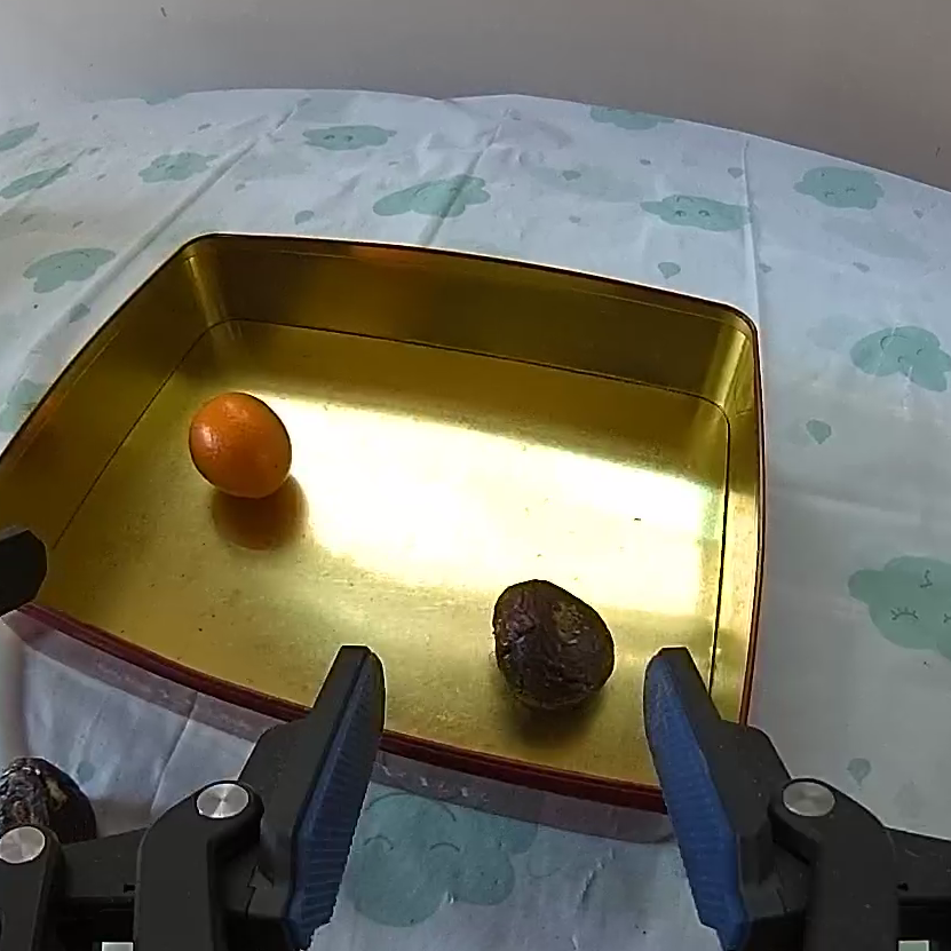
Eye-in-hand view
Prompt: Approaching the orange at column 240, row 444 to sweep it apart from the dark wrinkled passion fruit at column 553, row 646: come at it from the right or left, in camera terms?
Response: Right

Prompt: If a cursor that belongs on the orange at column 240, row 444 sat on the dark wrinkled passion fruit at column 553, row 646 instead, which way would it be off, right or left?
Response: Right

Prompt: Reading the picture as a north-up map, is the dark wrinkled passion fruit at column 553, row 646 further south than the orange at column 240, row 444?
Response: Yes

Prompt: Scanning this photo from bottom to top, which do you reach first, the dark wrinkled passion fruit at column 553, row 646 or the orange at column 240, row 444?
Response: The dark wrinkled passion fruit

